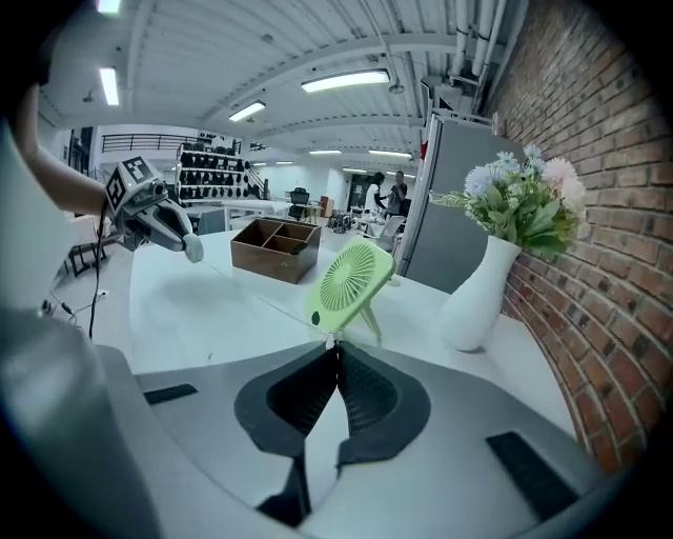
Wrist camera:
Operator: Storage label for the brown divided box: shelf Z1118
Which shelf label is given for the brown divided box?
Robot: The brown divided box goes on shelf Z1118.
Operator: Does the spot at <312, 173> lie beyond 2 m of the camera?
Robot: Yes
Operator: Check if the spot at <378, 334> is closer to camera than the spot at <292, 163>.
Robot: Yes
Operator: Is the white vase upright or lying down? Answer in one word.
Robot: Upright
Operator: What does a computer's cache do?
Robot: Stores frequently used data for quick access
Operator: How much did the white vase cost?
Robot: Can't tell from the photo
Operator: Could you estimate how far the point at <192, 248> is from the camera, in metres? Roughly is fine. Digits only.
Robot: 0.2
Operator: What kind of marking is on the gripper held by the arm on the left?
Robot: Black-and-white square marker patterns
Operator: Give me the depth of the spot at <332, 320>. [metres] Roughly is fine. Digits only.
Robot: 0.2
